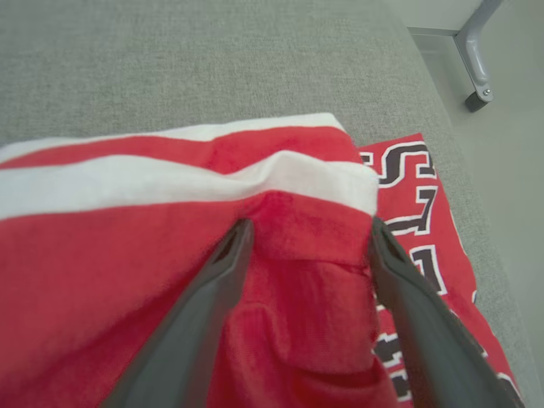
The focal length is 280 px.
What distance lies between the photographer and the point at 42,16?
17.3 centimetres

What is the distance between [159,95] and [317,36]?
123 mm

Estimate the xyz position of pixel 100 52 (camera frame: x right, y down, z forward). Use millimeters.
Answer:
(-101, -89, 169)

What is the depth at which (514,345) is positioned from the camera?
0.148 meters

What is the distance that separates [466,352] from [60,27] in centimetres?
24.8

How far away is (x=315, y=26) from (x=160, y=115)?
0.137 metres

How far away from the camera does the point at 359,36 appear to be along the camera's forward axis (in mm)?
213

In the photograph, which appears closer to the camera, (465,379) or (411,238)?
(465,379)

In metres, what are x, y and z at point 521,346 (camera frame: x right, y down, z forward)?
(0.148, 0.085, 0.149)

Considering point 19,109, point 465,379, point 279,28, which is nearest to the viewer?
point 465,379

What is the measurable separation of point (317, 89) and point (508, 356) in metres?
0.198

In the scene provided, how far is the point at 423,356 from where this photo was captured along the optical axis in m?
0.060

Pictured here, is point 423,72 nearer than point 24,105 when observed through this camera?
No

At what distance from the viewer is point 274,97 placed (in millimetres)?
176

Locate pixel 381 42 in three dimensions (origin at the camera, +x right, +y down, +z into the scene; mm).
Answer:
(88, -130, 215)

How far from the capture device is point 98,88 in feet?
0.524

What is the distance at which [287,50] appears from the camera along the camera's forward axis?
193mm

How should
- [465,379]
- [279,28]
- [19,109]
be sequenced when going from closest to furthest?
[465,379] < [19,109] < [279,28]

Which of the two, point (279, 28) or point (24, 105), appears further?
point (279, 28)

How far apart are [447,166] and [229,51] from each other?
16.4cm

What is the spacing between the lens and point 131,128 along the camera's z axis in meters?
0.154

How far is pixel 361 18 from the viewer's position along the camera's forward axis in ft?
0.729

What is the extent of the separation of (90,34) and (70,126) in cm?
6.7
